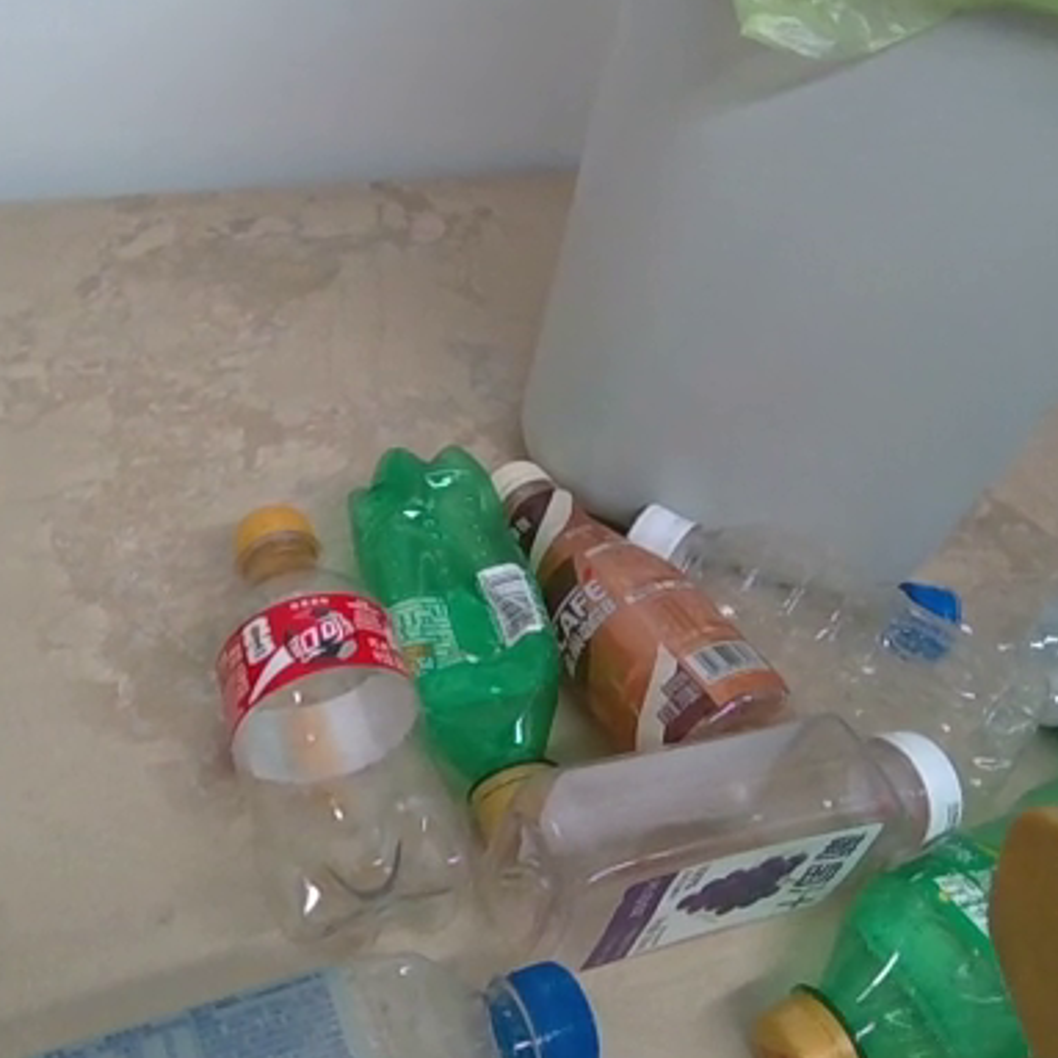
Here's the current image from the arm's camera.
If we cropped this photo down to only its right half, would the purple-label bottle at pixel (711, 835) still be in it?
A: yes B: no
A
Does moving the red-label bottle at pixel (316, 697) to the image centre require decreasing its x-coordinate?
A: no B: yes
A
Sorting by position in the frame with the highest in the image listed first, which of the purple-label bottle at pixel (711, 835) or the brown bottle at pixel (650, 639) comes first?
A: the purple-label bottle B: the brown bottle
B
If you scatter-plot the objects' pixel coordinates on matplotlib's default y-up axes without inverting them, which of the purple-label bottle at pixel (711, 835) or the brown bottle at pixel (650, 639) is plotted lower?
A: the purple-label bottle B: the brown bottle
B
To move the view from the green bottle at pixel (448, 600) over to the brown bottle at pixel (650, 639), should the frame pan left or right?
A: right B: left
A
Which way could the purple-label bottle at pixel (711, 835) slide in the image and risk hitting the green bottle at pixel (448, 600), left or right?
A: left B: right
A
